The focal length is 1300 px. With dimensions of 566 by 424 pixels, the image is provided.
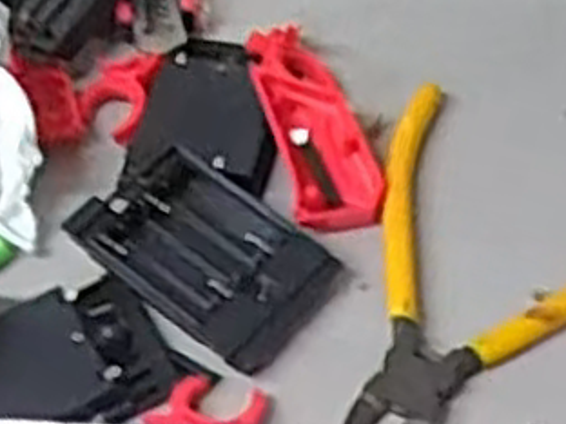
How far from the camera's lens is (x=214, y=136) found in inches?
18.54

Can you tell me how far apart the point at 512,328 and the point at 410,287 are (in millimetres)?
36

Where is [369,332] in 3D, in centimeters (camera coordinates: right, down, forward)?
(2.8, 4.0, 43.0)

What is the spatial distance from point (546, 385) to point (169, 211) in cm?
14.2

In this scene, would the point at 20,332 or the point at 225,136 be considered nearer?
the point at 20,332

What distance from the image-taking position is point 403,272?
1.437ft

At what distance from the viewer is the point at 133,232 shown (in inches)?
17.70

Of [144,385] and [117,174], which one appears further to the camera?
[117,174]

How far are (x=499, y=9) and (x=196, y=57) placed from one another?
4.78 inches

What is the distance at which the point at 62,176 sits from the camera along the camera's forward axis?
1.572ft

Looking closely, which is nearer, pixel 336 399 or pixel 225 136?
pixel 336 399

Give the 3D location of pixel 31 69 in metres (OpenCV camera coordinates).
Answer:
(-0.096, -0.055, 0.495)

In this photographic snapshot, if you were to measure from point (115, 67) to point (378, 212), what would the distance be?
122 millimetres

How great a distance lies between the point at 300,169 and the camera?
458 millimetres

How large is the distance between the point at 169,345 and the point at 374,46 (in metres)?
0.16

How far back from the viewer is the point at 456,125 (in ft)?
1.59

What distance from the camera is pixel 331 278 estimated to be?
0.44 m

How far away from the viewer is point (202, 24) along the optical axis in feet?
1.71

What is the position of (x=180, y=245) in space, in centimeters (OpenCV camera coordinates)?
(-3.6, 1.2, 45.0)

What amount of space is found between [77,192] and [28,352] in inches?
2.95

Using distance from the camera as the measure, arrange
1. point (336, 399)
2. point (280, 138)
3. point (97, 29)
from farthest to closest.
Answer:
point (97, 29) > point (280, 138) > point (336, 399)

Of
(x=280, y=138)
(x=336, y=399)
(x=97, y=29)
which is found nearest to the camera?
(x=336, y=399)

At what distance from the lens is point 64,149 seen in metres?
0.48
